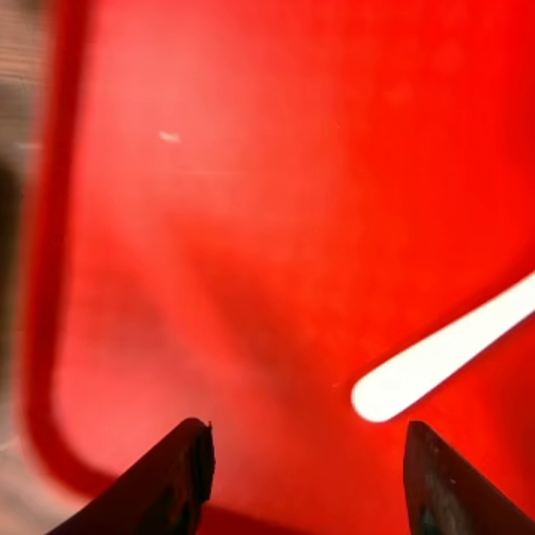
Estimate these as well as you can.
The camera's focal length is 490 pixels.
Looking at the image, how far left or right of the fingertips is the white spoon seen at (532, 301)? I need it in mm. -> 97 mm to the right.
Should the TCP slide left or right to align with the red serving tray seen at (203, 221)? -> Left.
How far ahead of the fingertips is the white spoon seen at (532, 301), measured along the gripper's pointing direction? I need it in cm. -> 11 cm.
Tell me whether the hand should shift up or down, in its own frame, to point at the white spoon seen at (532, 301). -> Down.
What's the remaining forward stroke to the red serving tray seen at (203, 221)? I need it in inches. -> 6 in.
